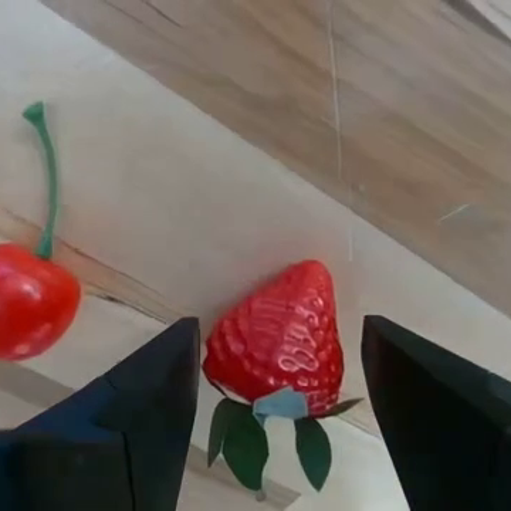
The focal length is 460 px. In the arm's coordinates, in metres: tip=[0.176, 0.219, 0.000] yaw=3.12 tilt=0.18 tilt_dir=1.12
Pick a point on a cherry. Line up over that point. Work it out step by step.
Cherry: pixel (13, 297)
Going straight down, the gripper lands at: (287, 335)
Error right in the picture: about -0.056 m
Error up in the picture: about 0.017 m
Picture right, in the arm's axes = (cos(yaw), sin(yaw)) = (cos(3.12), sin(3.12)) = (-1.000, 0.022)
Picture up, in the arm's axes = (-sin(yaw), cos(yaw)) = (-0.022, -1.000)
Move = error right * picture right + error up * picture up = -0.056 * (-1.000, 0.022) + 0.017 * (-0.022, -1.000) = (0.056, -0.018) m
Target = tip + move = (0.176, 0.219) + (0.056, -0.018) = (0.232, 0.201) m
Distance to move = sqrt(0.056^2 + (-0.018)^2) = 0.059 m
Lined up already (within 0.02 m)? 0.059 >= 0.02, so no
